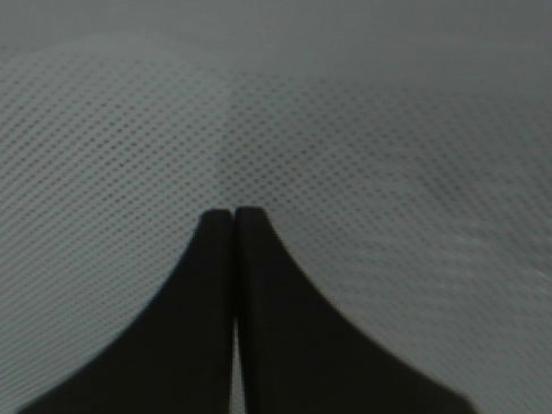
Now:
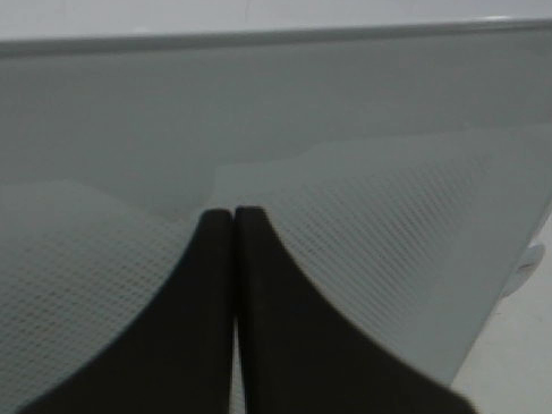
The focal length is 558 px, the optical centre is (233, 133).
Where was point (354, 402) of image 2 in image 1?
on the gripper
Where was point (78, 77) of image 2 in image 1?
out of view
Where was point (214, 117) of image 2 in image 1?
out of view
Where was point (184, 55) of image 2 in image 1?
out of view
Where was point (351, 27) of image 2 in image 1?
out of view
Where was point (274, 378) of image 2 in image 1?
on the gripper
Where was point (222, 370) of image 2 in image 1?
on the gripper
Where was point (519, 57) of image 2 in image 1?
out of view
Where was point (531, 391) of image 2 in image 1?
out of view
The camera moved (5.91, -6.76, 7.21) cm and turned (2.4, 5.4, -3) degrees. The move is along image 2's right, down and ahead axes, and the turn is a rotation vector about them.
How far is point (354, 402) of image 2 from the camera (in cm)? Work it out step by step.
In image 1: it moves with the camera, so can't triangulate
Depth by eye ≈ 5.6 cm
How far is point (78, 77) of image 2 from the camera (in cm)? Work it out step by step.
In image 1: out of view, so can't triangulate
Depth by eye ≈ 9.8 cm
